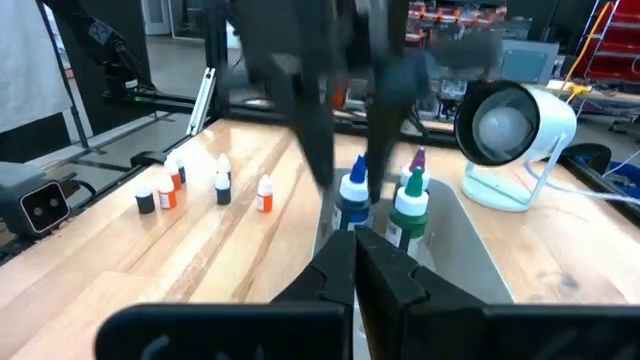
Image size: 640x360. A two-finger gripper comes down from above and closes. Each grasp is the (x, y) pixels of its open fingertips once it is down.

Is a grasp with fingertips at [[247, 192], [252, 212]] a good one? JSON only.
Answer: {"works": false, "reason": "slips"}

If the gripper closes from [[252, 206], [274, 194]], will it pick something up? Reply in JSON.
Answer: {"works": true}

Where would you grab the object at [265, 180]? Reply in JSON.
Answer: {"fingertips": [[249, 201], [280, 200]]}

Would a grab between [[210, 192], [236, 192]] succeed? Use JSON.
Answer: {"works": true}

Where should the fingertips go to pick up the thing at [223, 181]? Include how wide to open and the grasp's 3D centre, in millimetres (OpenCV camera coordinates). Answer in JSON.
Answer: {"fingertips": [[209, 185], [237, 185]], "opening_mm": 37, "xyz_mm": [-134, 6, 444]}

